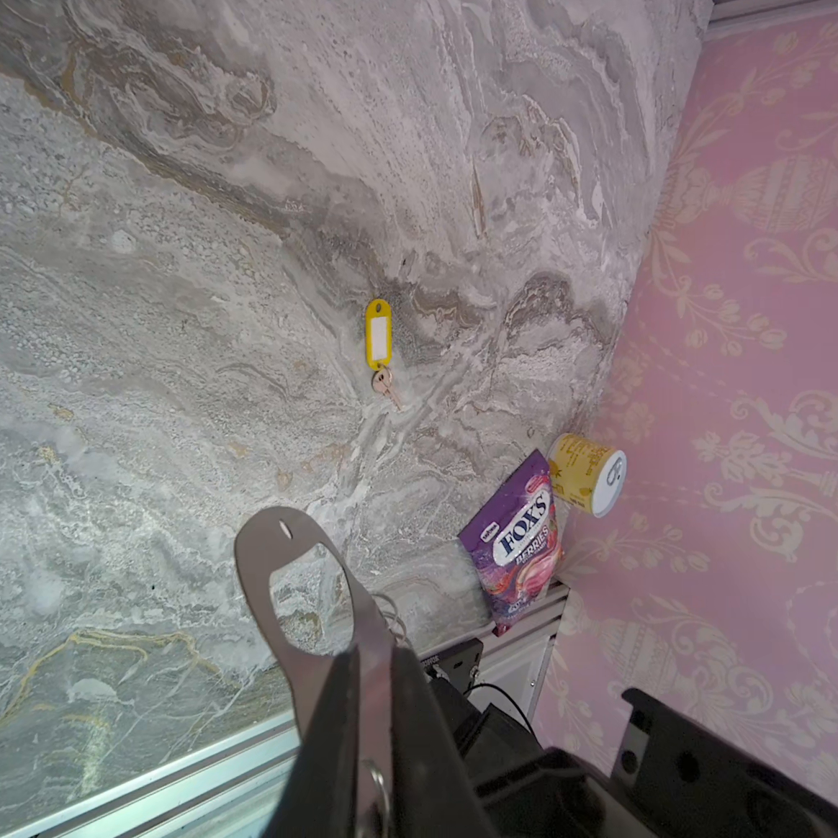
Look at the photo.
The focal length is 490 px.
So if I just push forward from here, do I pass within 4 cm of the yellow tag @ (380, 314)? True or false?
True
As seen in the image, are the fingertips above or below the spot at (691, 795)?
Above
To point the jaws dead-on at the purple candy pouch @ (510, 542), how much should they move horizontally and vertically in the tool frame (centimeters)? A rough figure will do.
14 cm right and 27 cm down
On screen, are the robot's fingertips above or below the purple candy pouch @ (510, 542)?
Below
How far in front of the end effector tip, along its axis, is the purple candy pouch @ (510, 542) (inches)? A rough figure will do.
About 13 in
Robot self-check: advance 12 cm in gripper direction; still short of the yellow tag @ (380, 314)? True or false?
True
